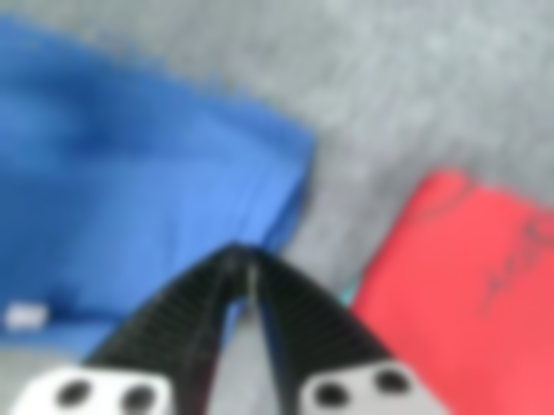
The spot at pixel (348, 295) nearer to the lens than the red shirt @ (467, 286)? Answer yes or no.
no

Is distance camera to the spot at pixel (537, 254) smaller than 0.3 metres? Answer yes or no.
yes

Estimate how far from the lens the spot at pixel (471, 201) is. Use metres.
0.155 metres

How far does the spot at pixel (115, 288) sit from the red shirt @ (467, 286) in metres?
0.166 metres

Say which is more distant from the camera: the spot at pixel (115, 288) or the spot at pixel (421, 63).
the spot at pixel (115, 288)

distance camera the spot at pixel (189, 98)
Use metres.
0.170 metres

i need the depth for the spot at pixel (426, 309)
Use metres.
0.158 metres

